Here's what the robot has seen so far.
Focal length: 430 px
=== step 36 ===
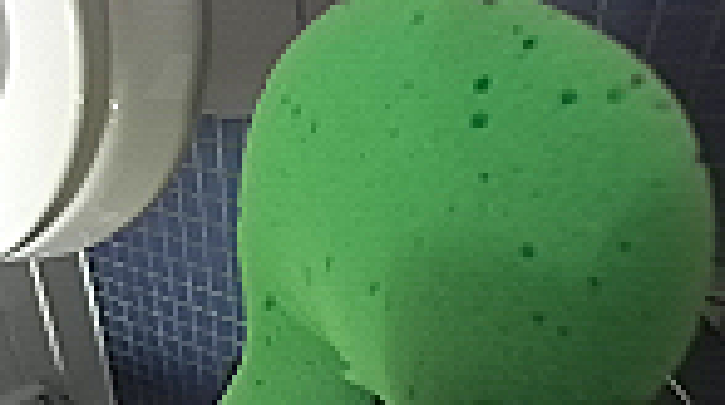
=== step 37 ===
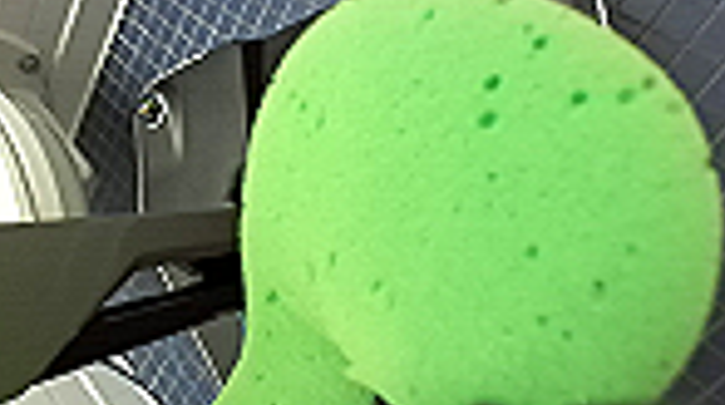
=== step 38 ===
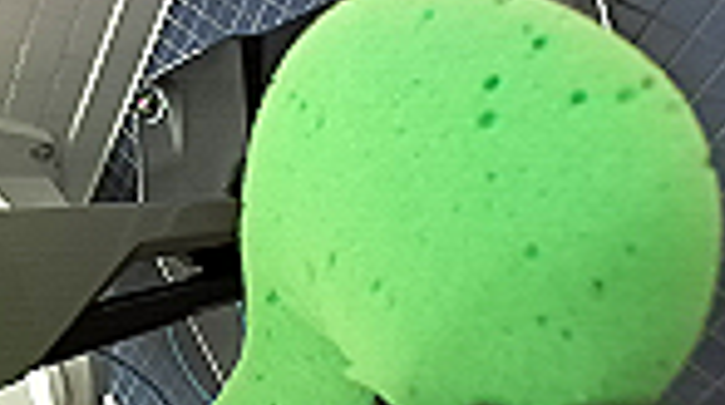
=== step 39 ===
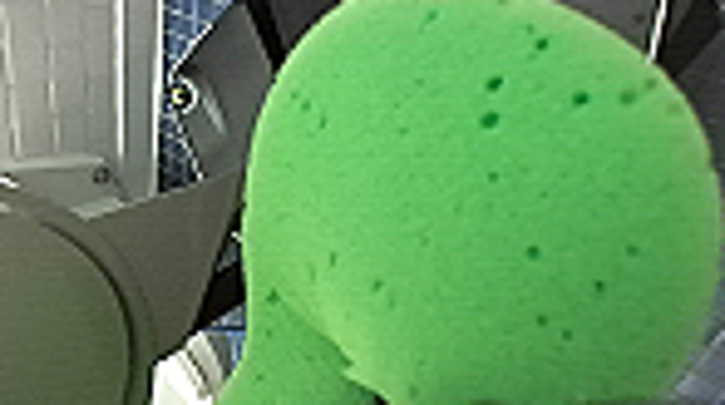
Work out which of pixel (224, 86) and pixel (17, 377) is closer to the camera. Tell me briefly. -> Pixel (17, 377), by the look of it.
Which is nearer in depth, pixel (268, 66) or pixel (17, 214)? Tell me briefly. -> Pixel (17, 214) is closest.
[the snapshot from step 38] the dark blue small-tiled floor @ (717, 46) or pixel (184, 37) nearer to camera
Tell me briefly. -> The dark blue small-tiled floor @ (717, 46) is closer to the camera.
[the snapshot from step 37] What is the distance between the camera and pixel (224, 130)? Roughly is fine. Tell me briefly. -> Its depth is about 59cm.
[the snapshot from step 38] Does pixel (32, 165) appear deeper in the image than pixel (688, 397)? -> Yes.
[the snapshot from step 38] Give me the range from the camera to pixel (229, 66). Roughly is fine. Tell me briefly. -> 59cm from the camera.
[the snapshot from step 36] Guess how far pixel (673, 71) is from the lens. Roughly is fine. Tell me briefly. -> It's 46cm away.
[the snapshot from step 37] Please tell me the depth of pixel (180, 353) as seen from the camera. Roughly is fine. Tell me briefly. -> Somewhere near 105cm.
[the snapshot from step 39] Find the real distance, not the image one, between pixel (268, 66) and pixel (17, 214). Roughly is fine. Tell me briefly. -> Straight line: 47cm.
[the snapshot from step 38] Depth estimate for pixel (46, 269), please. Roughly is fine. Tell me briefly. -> 19cm, roughly.
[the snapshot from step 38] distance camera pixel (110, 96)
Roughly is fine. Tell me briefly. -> Estimated at 112cm.
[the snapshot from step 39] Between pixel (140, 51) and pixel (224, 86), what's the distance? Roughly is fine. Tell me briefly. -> Roughly 63cm in a straight line.
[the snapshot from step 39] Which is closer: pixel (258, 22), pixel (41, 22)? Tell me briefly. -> That would be pixel (258, 22).
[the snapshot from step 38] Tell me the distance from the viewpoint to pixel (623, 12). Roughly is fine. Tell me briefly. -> 63cm.
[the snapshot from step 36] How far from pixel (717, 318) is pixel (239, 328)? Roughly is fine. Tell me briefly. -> That's roughly 76cm.
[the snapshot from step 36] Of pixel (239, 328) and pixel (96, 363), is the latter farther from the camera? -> Yes.
